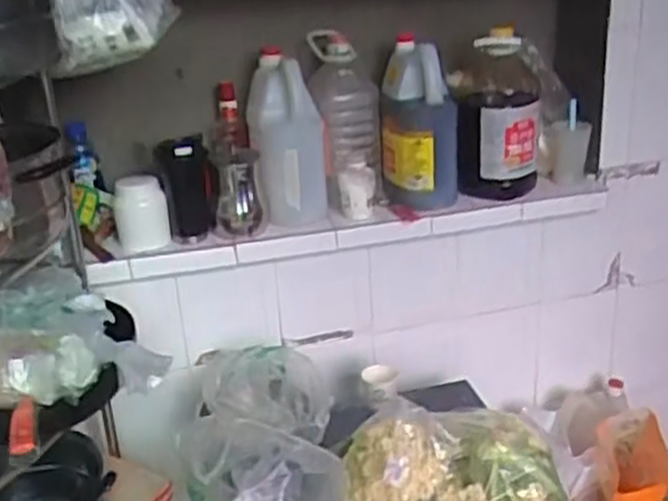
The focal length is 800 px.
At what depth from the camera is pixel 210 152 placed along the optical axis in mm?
1514

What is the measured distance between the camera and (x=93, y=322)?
1.296 m

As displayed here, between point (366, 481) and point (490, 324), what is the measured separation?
59.1 cm

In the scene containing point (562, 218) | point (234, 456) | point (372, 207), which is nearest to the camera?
point (234, 456)

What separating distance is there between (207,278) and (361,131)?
42.4cm

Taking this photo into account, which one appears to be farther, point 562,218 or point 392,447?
point 562,218

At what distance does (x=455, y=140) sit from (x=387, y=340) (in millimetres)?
475

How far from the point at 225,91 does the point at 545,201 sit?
70.1 cm

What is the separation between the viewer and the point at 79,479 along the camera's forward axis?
146.2 centimetres

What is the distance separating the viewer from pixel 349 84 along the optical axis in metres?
1.567

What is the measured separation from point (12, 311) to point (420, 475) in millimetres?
694

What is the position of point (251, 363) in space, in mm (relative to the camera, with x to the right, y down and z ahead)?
(-161, 221, 1569)

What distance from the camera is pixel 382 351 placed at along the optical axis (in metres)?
1.753

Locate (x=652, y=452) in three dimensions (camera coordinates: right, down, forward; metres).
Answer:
(0.714, 0.452, 1.800)

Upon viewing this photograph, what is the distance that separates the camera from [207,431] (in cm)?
131.0

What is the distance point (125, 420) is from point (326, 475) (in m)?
0.589

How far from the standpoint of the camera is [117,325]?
1270mm

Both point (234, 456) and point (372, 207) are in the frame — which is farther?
point (372, 207)

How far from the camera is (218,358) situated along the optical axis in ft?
5.547

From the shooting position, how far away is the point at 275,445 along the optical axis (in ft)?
4.352

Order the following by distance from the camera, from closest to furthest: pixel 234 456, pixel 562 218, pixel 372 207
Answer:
pixel 234 456, pixel 372 207, pixel 562 218

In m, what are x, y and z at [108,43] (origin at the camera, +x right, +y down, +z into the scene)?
(-0.387, -0.355, 1.372)

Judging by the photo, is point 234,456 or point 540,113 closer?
point 234,456
